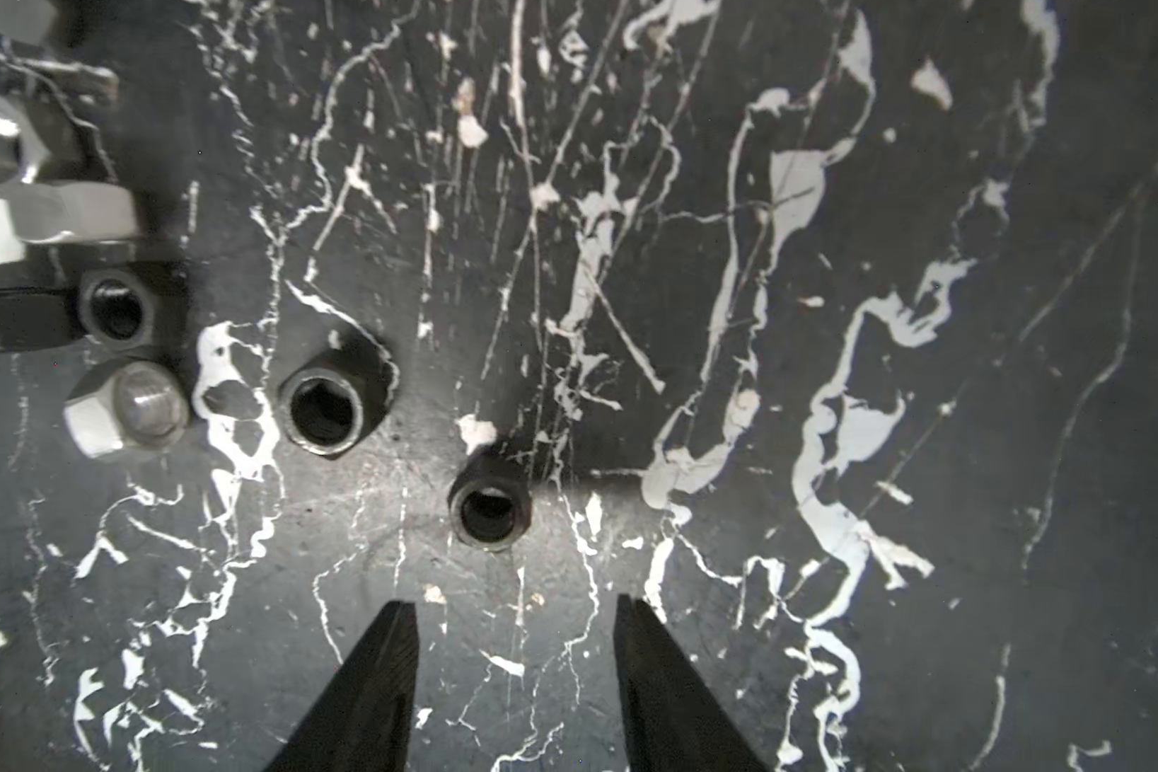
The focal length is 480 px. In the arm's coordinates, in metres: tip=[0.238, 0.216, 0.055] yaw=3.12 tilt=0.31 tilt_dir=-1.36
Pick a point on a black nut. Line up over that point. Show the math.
Black nut: pixel (491, 505)
Spot straight below the gripper: (529, 540)
Gap right in the image ≈ -0.011 m
Gap up in the image ≈ 0.006 m
Image right, in the arm's axes = (cos(yaw), sin(yaw)) = (cos(3.12), sin(3.12)) = (-1.000, 0.022)
Image up, in the arm's axes = (-sin(yaw), cos(yaw)) = (-0.022, -1.000)
Move = gap right × image right + gap up × image up = -0.011 × (-1.000, 0.022) + 0.006 × (-0.022, -1.000) = (0.011, -0.006) m
Goal = tip + move = (0.238, 0.216) + (0.011, -0.006) = (0.249, 0.210) m
Distance to move = √(0.011² + (-0.006)²) = 0.013 m
Lined up to begin with (within 0.02 m)? 0.013 < 0.02, so yes
